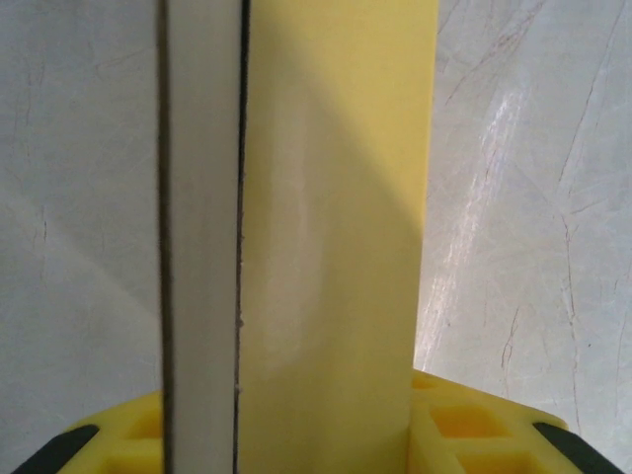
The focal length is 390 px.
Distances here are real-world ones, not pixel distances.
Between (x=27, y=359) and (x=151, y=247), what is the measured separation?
8.3 cm

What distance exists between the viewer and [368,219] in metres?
0.059

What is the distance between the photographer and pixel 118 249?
0.186 meters

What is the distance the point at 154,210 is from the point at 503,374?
7.77 inches

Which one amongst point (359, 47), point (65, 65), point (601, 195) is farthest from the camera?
point (601, 195)

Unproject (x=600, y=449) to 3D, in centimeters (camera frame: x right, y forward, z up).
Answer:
(16.0, 21.2, -11.6)

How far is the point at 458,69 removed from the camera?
18.8cm

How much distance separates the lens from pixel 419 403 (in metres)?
0.067

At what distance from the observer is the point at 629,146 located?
19.7 centimetres

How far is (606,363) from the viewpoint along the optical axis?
207 millimetres

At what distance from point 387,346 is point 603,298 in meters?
0.203

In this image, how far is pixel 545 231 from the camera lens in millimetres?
198

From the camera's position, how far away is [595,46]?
0.191 m

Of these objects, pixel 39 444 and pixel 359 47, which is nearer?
pixel 359 47

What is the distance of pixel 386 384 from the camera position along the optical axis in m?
0.060

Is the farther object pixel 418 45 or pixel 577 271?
pixel 577 271

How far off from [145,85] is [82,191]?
5.8 centimetres

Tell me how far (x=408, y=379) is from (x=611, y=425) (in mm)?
225

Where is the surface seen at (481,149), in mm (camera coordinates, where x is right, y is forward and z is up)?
(85, 192, 44)

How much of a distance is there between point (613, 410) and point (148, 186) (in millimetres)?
271

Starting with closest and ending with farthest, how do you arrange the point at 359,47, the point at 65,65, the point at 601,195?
1. the point at 359,47
2. the point at 65,65
3. the point at 601,195

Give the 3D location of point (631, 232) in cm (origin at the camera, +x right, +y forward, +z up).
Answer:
(16.8, 20.1, 0.3)

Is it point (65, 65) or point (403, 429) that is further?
point (65, 65)
